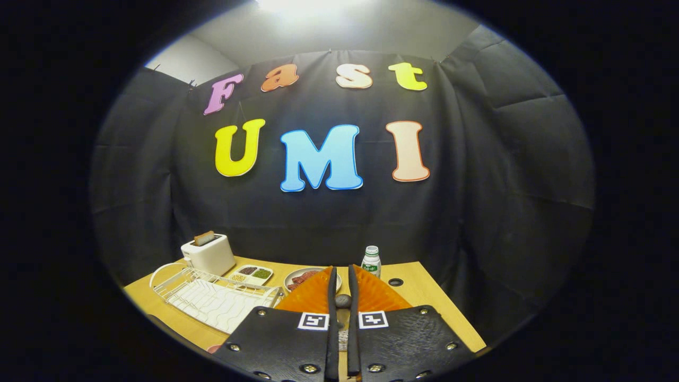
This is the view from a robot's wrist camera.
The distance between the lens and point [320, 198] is 28 in.
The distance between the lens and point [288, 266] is 27 in.
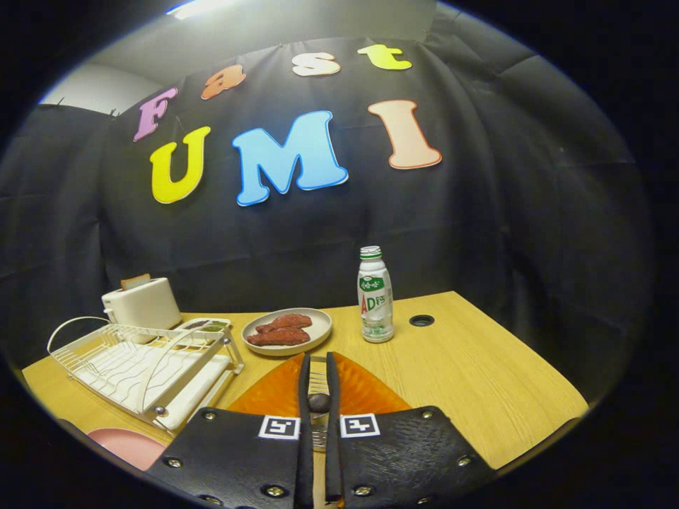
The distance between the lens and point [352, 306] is 26 in.
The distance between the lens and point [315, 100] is 24 in.
